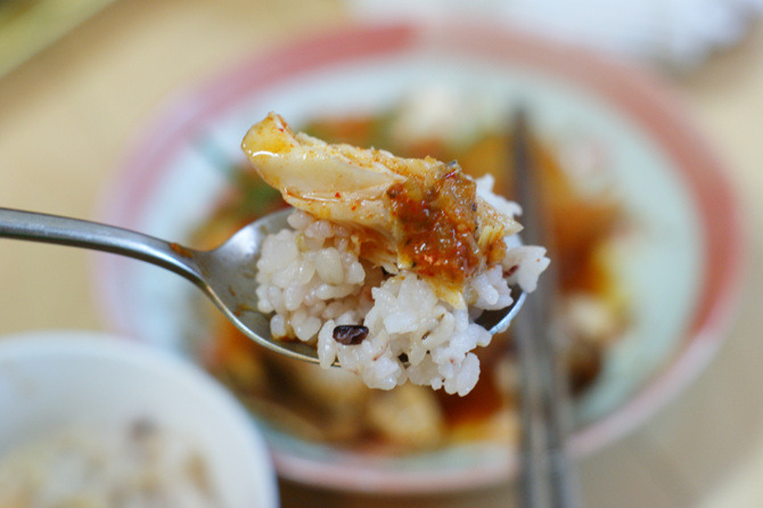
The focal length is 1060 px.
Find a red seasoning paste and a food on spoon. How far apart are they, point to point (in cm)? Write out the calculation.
Red seasoning paste: pixel (440, 224), depth ≈ 20.0 cm
Food on spoon: pixel (386, 259), depth ≈ 21.0 cm
Gap across the image ≈ 1.2 cm
Depth gap = 21.0 - 20.0 = 1.0 cm
Straight-line distance = sqrt(gap across the image^2 + depth gap^2) = sqrt(1.2^2 + 1.0^2) = 1.6 cm
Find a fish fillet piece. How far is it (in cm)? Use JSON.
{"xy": [385, 202], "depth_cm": 20.3}
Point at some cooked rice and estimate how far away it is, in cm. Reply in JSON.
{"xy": [384, 304], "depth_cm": 20.4}
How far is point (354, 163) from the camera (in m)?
0.207
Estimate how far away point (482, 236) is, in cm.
20.5
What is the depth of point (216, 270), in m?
0.224
